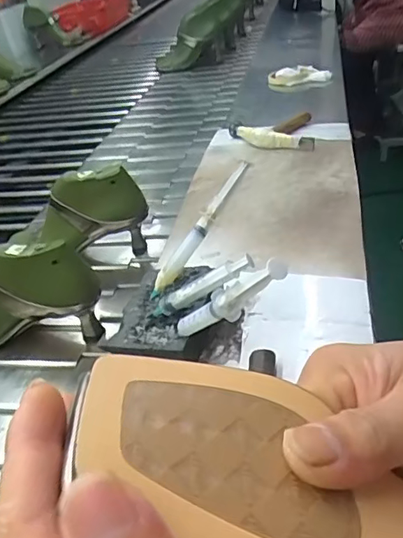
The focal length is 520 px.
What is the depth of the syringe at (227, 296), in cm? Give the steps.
Edges: (181, 336), (283, 261)
True span ~ 9.9 cm
Span in the image = sqrt((283 - 181)**2 + (336 - 261)**2) = 127 px
Depth = focal length * true span / span in the image = 520 * 9.9 / 127 = 40.5 cm
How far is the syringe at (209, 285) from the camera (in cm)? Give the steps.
Edges: (152, 314), (252, 260)
True span ~ 10.6 cm
Span in the image = sqrt((252 - 152)**2 + (314 - 260)**2) = 114 px
Depth = focal length * true span / span in the image = 520 * 10.6 / 114 = 48.4 cm
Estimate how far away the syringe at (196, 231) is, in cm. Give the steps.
Edges: (249, 164), (152, 296)
True span ~ 16.7 cm
Span in the image = sqrt((249 - 152)**2 + (296 - 164)**2) = 164 px
Depth = focal length * true span / span in the image = 520 * 16.7 / 164 = 53.0 cm
